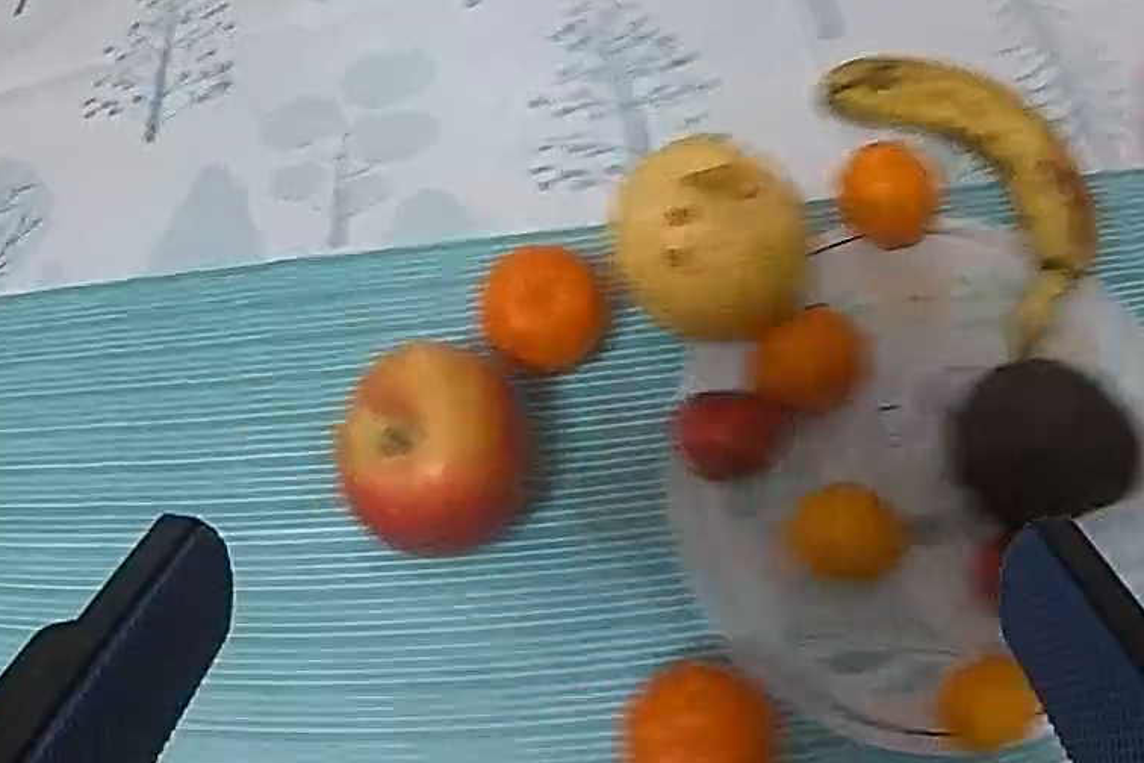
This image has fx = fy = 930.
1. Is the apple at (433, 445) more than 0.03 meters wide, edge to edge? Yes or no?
yes
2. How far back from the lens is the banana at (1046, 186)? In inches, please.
13.3 inches
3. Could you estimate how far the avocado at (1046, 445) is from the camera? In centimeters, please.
26.4 centimeters
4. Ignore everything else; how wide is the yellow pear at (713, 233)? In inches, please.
2.6 inches
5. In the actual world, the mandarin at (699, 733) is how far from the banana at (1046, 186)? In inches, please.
9.5 inches
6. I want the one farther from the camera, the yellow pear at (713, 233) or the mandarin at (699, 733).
the yellow pear
